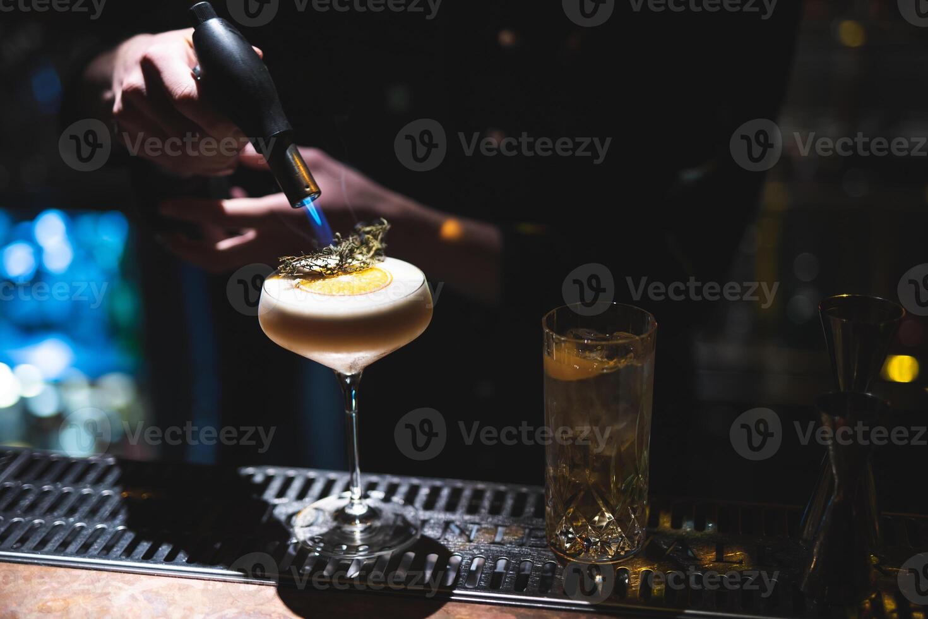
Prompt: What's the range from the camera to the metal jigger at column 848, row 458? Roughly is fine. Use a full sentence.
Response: The metal jigger at column 848, row 458 appears at a camera distance of 0.70 m.

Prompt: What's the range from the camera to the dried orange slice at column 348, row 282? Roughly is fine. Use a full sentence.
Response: The dried orange slice at column 348, row 282 appears at a camera distance of 0.76 m.

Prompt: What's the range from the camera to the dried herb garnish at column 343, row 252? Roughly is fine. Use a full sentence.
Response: The dried herb garnish at column 343, row 252 appears at a camera distance of 0.78 m.

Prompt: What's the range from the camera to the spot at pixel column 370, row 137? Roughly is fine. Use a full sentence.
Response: The spot at pixel column 370, row 137 appears at a camera distance of 1.04 m.

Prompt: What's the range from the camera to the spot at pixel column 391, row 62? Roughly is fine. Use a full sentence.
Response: The spot at pixel column 391, row 62 appears at a camera distance of 1.03 m.

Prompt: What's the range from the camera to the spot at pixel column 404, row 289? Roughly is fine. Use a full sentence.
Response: The spot at pixel column 404, row 289 appears at a camera distance of 0.76 m.

